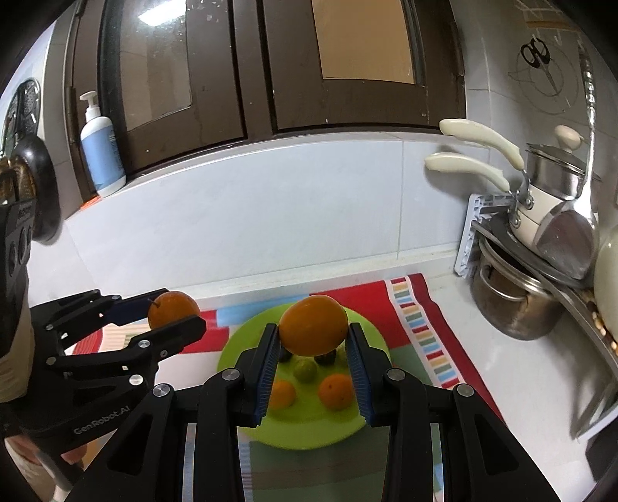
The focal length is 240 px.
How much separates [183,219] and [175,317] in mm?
215

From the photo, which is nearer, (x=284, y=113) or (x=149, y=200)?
(x=149, y=200)

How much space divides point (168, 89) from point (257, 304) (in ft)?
1.277

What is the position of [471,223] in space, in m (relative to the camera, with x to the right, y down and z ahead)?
(0.257, -0.068, 0.318)

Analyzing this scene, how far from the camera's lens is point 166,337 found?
0.114 m

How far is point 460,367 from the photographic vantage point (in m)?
0.247

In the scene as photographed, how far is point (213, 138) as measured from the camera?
0.985 ft

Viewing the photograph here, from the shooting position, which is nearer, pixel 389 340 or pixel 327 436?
pixel 327 436

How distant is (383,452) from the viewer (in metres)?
0.183

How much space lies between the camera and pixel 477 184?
1.062 feet

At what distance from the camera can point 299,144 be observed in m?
0.271

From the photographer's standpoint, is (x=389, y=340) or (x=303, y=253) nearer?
(x=389, y=340)

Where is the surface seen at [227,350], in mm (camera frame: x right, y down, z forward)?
(-116, 115, 296)

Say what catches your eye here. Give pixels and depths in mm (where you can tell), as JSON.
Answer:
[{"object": "smooth orange", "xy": [314, 330], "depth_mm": 104}, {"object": "colourful patterned mat", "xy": [425, 340], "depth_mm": 295}, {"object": "green fruit", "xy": [304, 372], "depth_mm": 259}, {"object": "soap bottle", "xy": [101, 155]}]

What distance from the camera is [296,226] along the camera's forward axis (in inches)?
13.04

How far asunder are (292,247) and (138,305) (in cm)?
24.0

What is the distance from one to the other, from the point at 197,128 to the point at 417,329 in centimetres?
44.5

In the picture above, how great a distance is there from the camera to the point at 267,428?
20.8 centimetres
